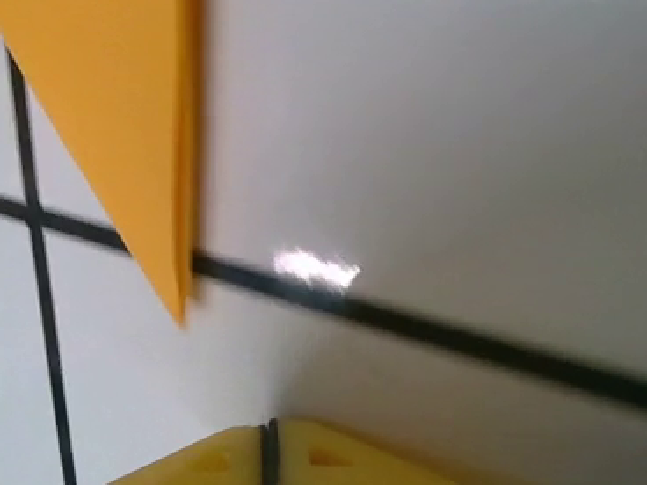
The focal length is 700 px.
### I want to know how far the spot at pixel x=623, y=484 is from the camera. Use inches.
Roughly 2.9 in.

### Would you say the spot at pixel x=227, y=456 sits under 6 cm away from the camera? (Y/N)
N

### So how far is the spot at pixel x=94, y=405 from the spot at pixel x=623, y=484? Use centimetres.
Somewhere around 8.3 cm.

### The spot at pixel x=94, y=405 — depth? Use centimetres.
Looks like 11.9 cm.

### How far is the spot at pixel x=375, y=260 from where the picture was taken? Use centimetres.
Estimated at 8.0 cm.

